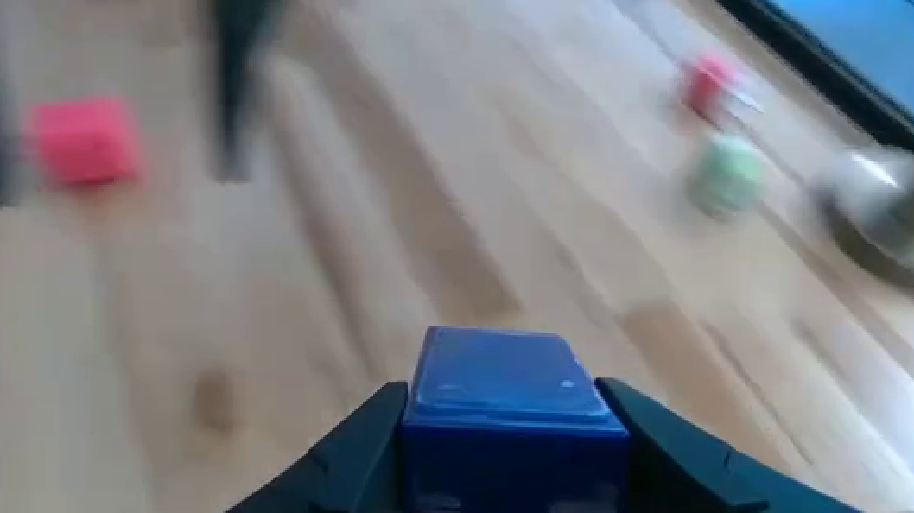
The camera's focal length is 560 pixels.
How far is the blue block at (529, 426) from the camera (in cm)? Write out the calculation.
Physical size: about 3.4 cm
Edges: (401, 418), (627, 433)
Size in pixels = sqrt((627 - 401)^2 + (433 - 418)^2) = 226 px
Distance = focal length * physical size / size in pixels = 560 * 3.4 / 226 = 8.4 cm
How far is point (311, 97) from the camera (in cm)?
36.2
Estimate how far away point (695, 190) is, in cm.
35.7
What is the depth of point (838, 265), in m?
0.34
